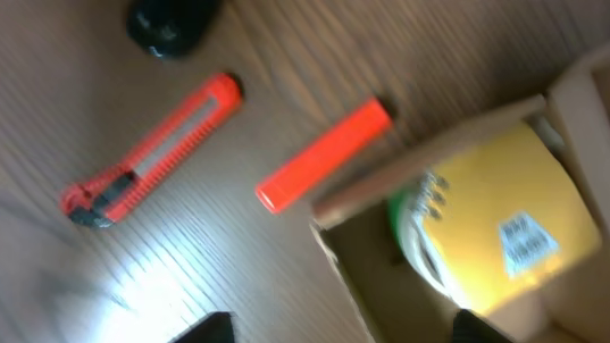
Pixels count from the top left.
Prompt: Knock the orange box cutter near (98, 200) into the yellow spiral-bound notebook: which way does the yellow spiral-bound notebook go on camera, right or left?
Response: Right

Prompt: A gripper sweeps horizontally across the image from the right edge to the left edge. Which does it pass first, the yellow spiral-bound notebook or the orange box cutter?
Response: The yellow spiral-bound notebook

